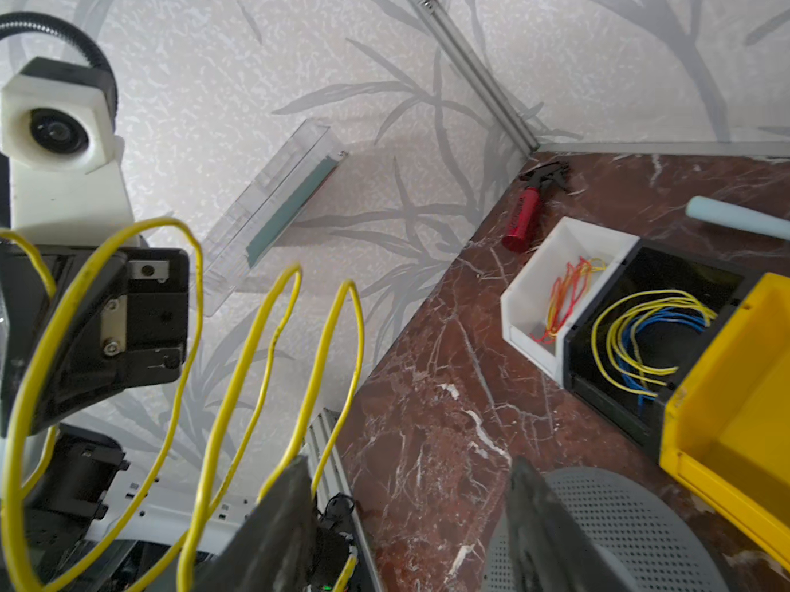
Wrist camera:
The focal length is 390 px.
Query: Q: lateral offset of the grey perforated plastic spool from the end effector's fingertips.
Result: 18.5 cm right, approximately.
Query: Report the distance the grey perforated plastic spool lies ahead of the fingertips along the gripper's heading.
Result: About 12.7 cm along the axis.
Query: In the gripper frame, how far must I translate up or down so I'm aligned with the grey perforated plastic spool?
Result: Just 23.8 cm down.
